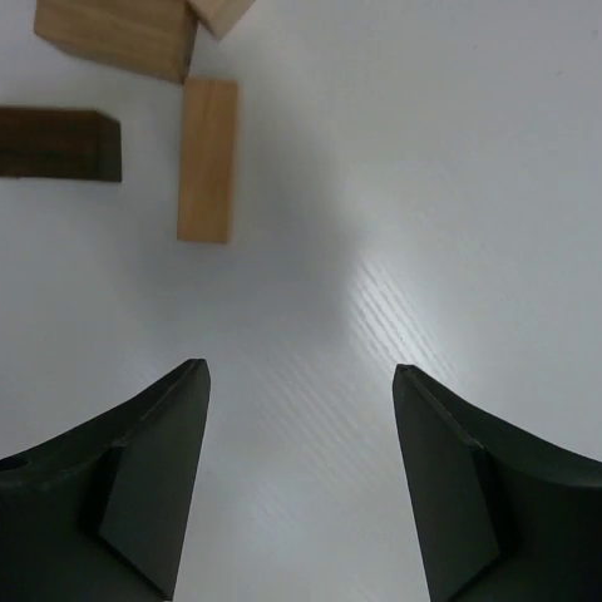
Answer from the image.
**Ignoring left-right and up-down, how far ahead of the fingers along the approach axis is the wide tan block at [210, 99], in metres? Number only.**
0.13

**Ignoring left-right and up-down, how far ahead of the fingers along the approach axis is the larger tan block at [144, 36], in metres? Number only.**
0.14

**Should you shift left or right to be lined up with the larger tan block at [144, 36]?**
left

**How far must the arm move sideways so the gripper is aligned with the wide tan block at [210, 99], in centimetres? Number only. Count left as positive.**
4

